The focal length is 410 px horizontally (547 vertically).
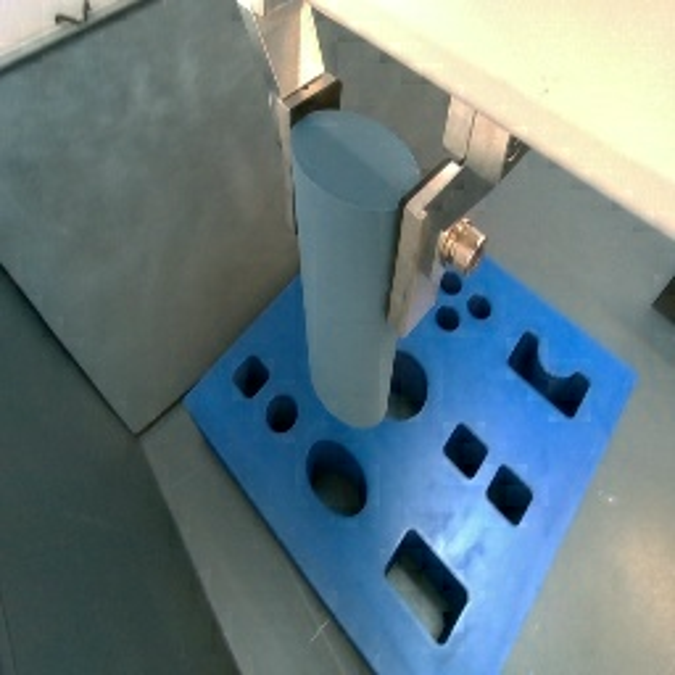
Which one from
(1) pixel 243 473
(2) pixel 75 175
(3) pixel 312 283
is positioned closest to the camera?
(3) pixel 312 283

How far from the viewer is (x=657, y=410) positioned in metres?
0.329

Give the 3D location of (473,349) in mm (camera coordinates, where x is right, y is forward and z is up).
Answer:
(105, 302, -5)

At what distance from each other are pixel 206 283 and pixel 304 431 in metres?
0.136

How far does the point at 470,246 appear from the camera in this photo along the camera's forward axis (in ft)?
0.356

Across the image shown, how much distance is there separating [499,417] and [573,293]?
0.166m

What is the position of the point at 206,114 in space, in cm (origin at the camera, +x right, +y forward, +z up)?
(-10.0, 33.4, 13.8)

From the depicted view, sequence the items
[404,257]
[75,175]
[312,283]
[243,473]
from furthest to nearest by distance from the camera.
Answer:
[75,175], [243,473], [312,283], [404,257]

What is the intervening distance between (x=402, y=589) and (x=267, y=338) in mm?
164

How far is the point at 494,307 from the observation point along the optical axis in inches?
12.46

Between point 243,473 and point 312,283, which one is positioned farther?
point 243,473

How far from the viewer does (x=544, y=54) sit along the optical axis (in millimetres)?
66

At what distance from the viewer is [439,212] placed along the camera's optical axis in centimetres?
10.8

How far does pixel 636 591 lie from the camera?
276 millimetres

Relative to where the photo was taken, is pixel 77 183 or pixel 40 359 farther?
pixel 77 183

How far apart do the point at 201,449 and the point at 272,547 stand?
84 millimetres

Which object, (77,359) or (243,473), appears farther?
(77,359)

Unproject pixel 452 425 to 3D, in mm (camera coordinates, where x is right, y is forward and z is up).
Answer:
(83, 278, -43)

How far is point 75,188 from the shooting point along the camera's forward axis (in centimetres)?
30.0

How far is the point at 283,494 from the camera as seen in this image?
0.864 feet

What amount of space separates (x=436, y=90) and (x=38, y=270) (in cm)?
38.1

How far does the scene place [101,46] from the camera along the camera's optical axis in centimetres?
29.9

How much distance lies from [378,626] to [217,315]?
222 millimetres
